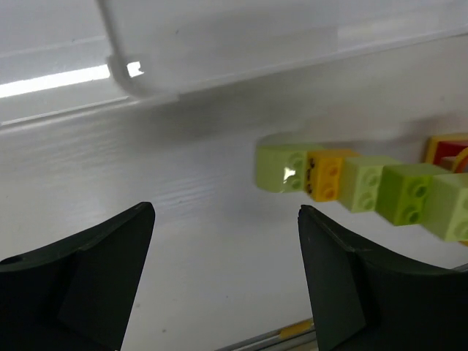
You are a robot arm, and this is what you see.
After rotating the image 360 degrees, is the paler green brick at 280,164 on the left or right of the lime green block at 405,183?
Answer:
left
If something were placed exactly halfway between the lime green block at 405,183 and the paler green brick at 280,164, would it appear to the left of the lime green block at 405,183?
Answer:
yes
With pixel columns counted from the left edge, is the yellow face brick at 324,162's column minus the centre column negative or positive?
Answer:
positive
